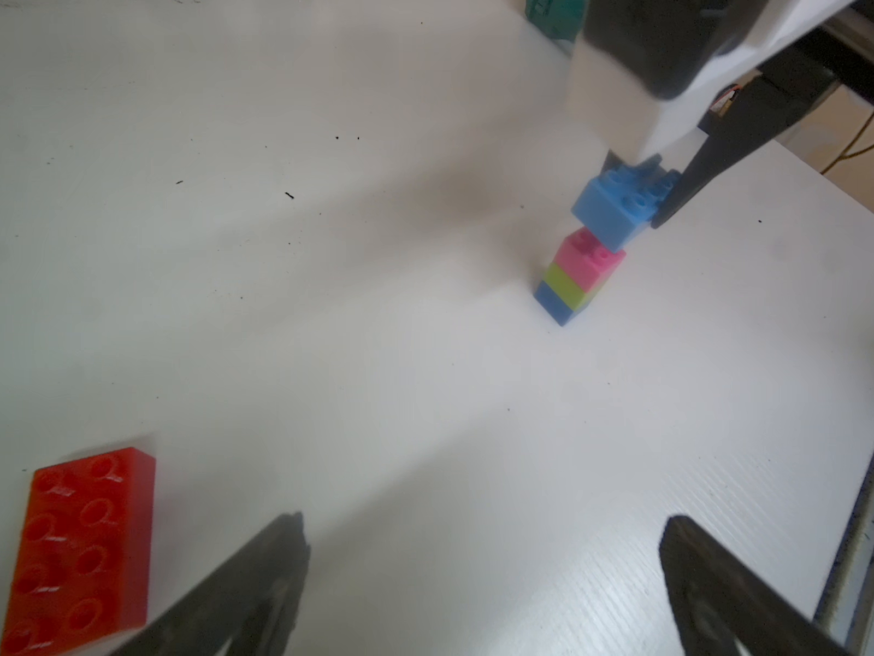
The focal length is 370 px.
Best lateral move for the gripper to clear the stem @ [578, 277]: left.
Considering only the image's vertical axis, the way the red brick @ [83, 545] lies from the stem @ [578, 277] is down.
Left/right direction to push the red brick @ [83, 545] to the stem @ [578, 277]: right.
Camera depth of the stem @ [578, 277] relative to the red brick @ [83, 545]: farther.
